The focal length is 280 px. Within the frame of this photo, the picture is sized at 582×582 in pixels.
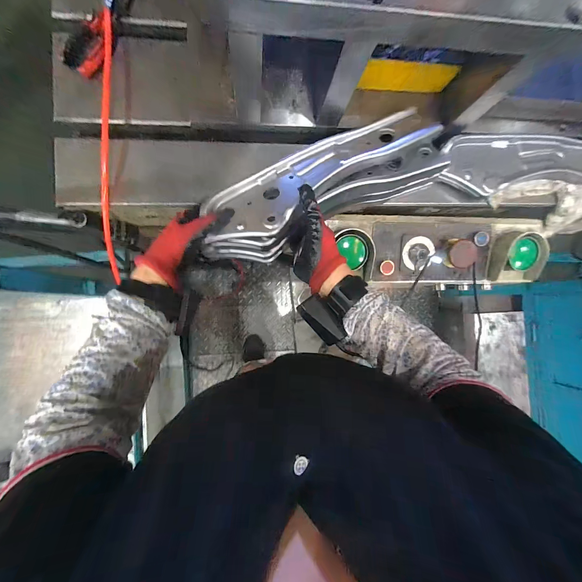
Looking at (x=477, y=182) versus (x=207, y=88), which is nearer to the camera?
(x=207, y=88)

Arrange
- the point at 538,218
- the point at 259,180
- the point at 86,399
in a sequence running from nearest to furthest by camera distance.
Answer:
the point at 86,399 → the point at 259,180 → the point at 538,218

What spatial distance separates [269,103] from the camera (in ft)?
1.552

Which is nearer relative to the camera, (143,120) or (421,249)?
(143,120)

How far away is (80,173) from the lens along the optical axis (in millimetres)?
473

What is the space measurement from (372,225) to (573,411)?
1.006 m

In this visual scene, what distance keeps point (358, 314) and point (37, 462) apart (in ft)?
1.124

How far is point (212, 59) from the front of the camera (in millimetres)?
462

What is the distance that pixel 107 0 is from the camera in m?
0.438

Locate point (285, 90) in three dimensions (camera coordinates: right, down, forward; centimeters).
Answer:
(-1.0, -34.2, 46.9)

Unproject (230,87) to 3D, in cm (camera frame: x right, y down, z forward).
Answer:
(-10.3, -34.6, 46.8)

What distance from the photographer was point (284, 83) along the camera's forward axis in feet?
1.530

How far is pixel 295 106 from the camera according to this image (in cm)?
47.5

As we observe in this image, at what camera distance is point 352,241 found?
0.583m

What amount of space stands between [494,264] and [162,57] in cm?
75.0

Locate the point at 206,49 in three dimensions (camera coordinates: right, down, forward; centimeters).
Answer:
(-14.1, -40.3, 45.9)

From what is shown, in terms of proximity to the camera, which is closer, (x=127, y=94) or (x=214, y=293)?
(x=127, y=94)

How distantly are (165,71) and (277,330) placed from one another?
1.049 metres

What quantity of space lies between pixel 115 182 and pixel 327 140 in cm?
36.0

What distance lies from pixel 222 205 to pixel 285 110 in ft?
0.689

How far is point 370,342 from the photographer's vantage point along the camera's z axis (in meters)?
0.347

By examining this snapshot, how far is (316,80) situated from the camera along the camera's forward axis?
46.0 centimetres

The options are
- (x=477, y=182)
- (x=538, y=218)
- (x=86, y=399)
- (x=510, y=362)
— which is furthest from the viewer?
(x=510, y=362)
